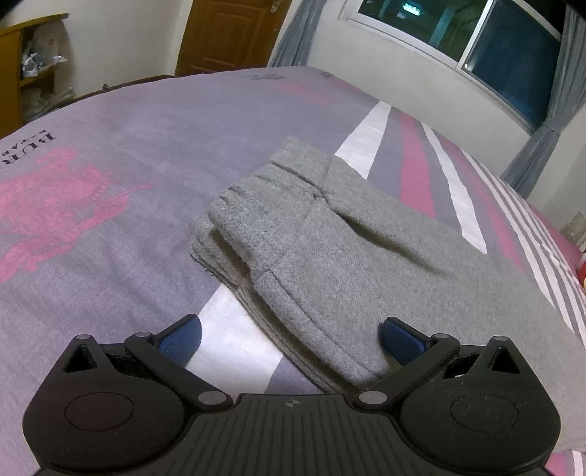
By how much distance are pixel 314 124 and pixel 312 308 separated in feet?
1.09

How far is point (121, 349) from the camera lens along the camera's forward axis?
7.8 centimetres

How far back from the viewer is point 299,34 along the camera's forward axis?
1263mm

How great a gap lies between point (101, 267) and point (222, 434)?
4.87 inches

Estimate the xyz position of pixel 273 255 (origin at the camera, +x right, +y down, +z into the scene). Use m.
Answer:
(-0.012, 0.002, 0.134)

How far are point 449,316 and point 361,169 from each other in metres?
0.21

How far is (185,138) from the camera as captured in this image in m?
0.23

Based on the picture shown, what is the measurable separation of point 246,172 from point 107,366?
19.6 centimetres

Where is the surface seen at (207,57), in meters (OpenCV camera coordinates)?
(-0.684, -1.466, 1.565)

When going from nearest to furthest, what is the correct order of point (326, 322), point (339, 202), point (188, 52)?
1. point (326, 322)
2. point (339, 202)
3. point (188, 52)

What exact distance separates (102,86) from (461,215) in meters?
2.09

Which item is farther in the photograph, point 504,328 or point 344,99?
point 344,99

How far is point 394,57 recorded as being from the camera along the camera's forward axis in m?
1.35

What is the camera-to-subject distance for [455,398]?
0.05 m

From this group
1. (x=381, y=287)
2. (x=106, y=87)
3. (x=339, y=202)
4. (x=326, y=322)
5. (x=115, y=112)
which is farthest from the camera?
(x=106, y=87)

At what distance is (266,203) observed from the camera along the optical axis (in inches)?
6.06

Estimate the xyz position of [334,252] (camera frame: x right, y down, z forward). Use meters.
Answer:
(0.020, 0.000, 0.154)

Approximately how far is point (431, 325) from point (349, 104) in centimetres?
60.6

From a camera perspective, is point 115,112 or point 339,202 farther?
point 115,112

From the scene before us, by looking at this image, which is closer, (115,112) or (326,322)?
(326,322)

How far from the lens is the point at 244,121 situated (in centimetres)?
30.4

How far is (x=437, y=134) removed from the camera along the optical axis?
36.20 inches

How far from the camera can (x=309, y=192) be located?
0.18 m
